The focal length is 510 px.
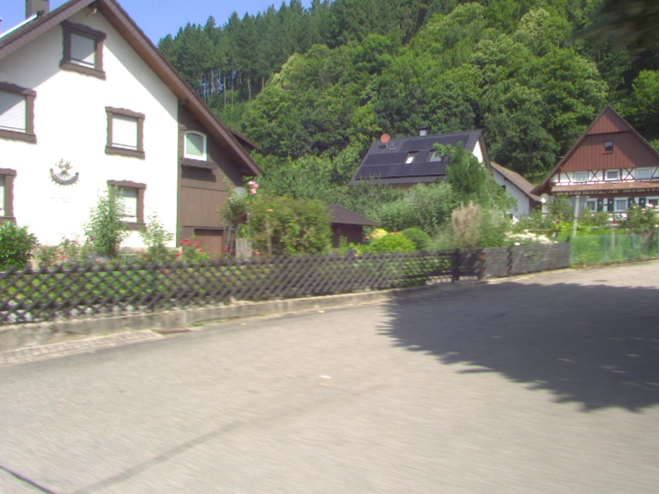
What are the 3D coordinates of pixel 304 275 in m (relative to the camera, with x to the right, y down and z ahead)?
(-0.49, 0.54, 10.28)

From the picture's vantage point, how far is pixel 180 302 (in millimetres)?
9564

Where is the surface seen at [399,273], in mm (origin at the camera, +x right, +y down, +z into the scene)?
(1649, 602, 11890)

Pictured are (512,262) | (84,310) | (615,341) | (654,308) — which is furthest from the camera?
(512,262)

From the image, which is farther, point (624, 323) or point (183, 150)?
point (183, 150)

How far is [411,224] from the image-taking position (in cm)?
2218

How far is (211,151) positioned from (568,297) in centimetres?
1520

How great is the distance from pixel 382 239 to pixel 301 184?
24.8 meters

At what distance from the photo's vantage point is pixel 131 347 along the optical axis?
7.40m

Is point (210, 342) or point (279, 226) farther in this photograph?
point (279, 226)

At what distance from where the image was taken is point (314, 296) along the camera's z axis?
11.1m

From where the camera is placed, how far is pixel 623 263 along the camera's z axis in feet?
62.1

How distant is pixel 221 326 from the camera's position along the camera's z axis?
8.78m

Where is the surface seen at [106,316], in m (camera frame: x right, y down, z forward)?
(-3.75, 1.11, 8.86)

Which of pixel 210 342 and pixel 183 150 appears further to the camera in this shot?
pixel 183 150

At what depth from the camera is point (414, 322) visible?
8.57m

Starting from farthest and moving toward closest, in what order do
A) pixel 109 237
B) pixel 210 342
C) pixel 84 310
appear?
pixel 109 237 → pixel 84 310 → pixel 210 342

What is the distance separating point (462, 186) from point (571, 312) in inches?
473

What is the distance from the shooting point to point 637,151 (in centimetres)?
4033

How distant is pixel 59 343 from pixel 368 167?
130ft

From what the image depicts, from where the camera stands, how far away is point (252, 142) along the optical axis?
73.6 feet

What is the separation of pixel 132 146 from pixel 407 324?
14.4 metres

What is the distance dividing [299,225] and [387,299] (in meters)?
3.40
